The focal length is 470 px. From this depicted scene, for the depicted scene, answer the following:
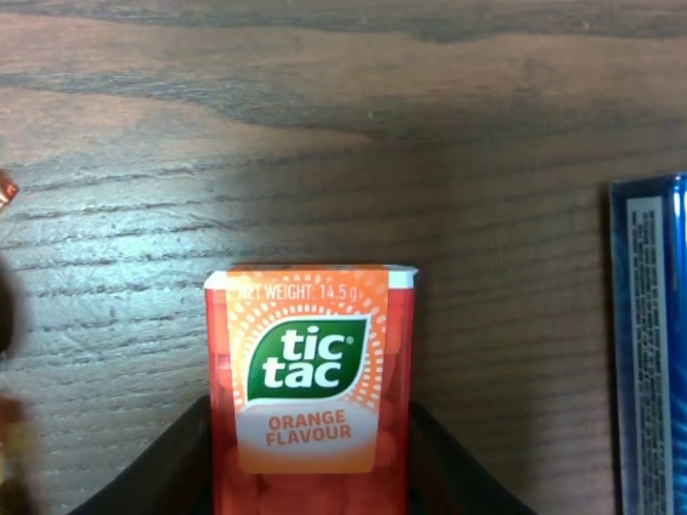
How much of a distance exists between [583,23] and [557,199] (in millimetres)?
39

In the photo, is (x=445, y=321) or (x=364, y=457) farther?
(x=445, y=321)

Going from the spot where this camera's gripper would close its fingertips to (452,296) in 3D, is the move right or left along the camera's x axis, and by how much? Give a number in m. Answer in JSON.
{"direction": "right", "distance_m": 0.032}

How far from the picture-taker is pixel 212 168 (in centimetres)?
9.4

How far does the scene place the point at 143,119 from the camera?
3.61 inches

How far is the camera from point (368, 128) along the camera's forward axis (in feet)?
0.33

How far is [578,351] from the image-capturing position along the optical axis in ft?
0.35

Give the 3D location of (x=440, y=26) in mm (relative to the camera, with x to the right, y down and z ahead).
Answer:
(20, -49, 101)

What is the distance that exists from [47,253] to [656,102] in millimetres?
135

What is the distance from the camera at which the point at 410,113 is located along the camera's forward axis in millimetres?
100

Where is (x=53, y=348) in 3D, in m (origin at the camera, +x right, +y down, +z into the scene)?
(-0.060, 0.019, 0.090)

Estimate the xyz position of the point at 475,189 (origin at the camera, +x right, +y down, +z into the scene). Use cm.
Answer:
(2.8, -1.5, 10.3)

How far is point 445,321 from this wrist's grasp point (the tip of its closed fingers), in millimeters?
39

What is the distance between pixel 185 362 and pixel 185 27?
6.9 centimetres

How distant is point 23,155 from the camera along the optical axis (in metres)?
0.09

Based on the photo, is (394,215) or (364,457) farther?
(394,215)

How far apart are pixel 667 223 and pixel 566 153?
0.087 feet

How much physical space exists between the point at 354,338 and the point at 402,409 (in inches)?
0.62

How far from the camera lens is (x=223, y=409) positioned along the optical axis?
0.08m

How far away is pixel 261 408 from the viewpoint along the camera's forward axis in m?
0.08

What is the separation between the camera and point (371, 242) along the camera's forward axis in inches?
3.94

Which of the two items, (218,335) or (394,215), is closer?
(218,335)

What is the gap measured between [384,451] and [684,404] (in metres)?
0.06

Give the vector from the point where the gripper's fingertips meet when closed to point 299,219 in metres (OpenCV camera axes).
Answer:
(-0.001, -0.044, 0.002)
